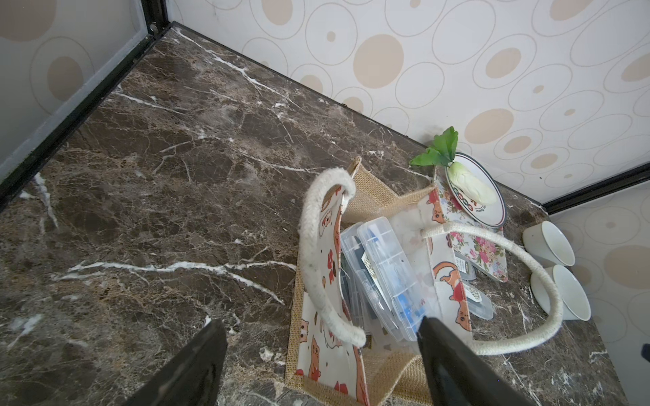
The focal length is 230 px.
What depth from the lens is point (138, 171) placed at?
0.981 feet

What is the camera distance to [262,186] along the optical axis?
362 millimetres

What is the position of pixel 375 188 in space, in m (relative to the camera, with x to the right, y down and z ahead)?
(0.062, -0.016, 0.264)

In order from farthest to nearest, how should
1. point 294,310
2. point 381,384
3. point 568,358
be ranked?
point 568,358 → point 294,310 → point 381,384

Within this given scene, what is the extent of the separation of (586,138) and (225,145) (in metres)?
0.86

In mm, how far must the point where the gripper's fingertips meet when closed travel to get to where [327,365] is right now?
154

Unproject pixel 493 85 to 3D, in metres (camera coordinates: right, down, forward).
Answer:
(0.379, -0.243, 0.502)

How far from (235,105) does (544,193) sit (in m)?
0.97

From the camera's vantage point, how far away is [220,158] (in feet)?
1.16

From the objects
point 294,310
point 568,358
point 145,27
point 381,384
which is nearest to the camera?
point 381,384

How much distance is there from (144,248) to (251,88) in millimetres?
320

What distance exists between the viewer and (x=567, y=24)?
1.325 ft

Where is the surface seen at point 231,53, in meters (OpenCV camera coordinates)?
(-0.183, -0.281, 0.459)

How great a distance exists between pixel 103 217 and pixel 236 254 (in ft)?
0.50

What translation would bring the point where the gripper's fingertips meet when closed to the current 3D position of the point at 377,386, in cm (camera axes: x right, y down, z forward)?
(4.3, 8.2, 8.0)

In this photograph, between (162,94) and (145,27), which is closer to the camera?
(162,94)

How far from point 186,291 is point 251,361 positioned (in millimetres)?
107

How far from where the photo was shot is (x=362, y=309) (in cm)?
27.2

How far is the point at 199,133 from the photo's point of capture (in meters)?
0.36

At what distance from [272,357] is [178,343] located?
103 millimetres

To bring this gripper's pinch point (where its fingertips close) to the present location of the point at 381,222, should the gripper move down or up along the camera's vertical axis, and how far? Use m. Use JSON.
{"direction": "up", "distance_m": 0.028}

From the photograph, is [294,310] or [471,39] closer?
[294,310]

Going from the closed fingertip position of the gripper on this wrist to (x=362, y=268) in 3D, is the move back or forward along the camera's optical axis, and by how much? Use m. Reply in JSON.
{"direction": "forward", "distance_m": 0.169}

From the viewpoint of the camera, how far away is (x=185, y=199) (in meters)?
0.31

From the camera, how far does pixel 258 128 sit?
1.339 feet

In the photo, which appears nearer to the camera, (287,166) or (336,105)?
(287,166)

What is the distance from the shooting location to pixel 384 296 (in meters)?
0.25
